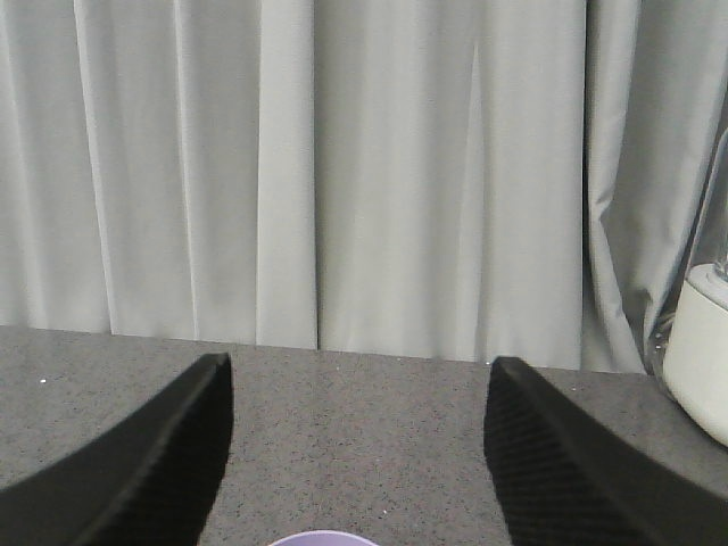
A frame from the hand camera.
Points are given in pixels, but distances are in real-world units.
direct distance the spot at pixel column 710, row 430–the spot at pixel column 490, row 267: 32 cm
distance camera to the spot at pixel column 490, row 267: 80 cm
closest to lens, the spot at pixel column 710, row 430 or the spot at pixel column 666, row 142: the spot at pixel column 710, row 430
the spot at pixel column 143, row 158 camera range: 80 cm
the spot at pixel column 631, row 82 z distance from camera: 72 cm
